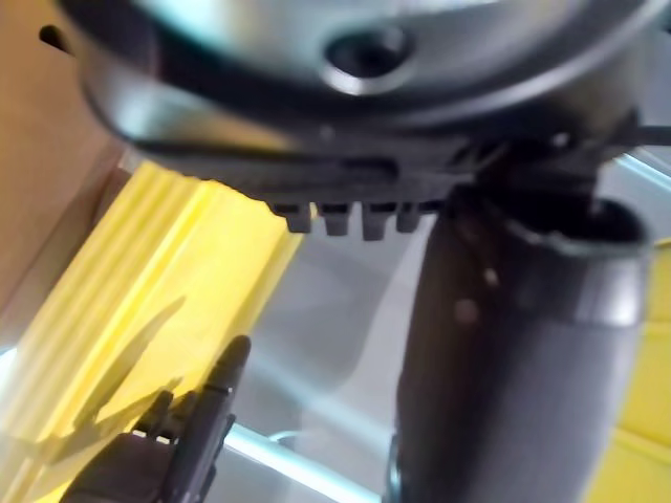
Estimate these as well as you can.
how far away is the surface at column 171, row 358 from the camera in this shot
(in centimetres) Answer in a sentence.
Its depth is about 27 cm.
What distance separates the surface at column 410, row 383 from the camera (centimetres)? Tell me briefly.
7 cm from the camera.
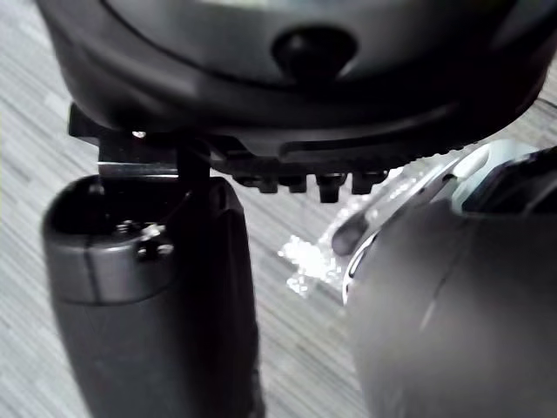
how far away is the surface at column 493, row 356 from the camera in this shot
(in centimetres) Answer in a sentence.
Its depth is about 8 cm.
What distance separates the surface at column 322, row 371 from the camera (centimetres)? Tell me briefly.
73 cm from the camera.
